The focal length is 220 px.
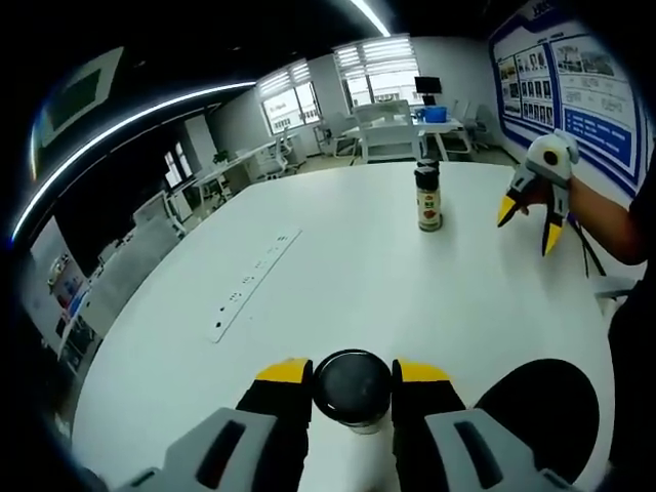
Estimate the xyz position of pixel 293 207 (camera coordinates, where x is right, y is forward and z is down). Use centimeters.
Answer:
(-14.7, 58.6, -15.7)

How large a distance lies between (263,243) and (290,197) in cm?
25.8

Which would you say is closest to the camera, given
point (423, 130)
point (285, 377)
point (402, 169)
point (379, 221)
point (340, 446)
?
point (285, 377)

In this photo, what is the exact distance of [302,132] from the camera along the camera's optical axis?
4.256 meters

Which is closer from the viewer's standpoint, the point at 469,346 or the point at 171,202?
the point at 469,346

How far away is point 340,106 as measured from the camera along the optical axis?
3.673 meters

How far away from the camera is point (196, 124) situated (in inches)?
153.38

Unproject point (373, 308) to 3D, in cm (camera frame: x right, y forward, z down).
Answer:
(3.6, 27.2, 5.8)

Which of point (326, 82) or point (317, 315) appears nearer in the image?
point (317, 315)

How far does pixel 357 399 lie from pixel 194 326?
1.199 feet

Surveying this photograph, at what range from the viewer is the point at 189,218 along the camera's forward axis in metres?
3.825

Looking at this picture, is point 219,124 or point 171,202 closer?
point 171,202

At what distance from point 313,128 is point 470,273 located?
4974mm

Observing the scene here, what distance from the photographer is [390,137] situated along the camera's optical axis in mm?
1562

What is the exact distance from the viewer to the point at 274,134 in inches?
177.68

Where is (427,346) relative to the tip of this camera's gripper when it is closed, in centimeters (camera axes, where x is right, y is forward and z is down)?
(9.2, 8.7, 4.1)

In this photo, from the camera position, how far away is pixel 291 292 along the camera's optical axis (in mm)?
327

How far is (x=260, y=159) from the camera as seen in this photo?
3.368 metres

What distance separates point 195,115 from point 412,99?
5495 mm

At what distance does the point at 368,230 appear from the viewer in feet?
1.348

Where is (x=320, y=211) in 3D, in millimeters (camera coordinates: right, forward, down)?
(-63, 524, -127)

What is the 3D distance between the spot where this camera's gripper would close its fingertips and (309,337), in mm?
147

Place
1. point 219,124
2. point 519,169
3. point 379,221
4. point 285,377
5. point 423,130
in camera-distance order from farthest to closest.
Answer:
point 219,124 > point 423,130 > point 379,221 > point 519,169 > point 285,377

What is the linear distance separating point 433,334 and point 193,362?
349 mm

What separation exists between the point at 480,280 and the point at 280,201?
0.611 m

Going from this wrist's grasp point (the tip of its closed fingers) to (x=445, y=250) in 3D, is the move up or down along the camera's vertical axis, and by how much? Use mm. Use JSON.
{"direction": "up", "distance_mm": 70}

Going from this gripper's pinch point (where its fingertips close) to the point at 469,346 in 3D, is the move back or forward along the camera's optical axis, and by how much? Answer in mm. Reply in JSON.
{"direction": "forward", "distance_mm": 71}
